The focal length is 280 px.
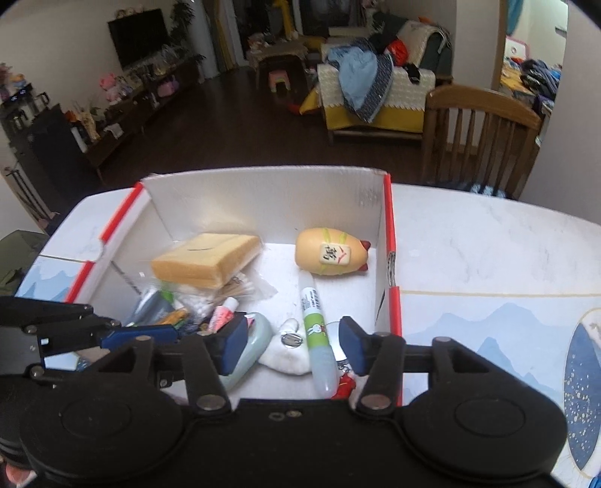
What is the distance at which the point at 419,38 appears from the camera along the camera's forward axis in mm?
1194

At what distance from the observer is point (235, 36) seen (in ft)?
11.137

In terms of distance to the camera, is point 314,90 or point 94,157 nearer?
point 314,90

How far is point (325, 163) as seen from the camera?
1669mm

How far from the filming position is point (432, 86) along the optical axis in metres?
1.280

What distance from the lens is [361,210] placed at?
0.922 feet

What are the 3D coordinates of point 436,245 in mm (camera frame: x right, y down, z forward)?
(174, -13, 317)

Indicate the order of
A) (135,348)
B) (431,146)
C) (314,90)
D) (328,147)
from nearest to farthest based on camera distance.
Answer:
(135,348)
(431,146)
(314,90)
(328,147)

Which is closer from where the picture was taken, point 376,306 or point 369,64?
point 376,306

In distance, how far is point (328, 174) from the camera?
0.256 m

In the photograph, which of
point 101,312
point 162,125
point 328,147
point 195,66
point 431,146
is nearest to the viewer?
point 101,312

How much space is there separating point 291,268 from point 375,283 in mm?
95

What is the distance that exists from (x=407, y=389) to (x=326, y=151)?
1735 millimetres

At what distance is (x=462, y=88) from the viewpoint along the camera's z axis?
61.7 cm

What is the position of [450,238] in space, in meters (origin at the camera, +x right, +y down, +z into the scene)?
(0.200, -0.023, 0.321)

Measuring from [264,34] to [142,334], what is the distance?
12.833 ft

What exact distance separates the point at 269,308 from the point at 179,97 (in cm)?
402.7

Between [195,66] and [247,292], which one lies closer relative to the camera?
[247,292]

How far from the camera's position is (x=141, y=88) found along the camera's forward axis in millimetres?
2484

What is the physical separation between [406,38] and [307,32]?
2855mm

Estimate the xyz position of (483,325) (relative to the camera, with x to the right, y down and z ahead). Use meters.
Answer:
(0.202, 0.075, 0.244)

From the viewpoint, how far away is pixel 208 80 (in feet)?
11.543

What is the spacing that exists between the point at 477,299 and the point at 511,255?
99mm
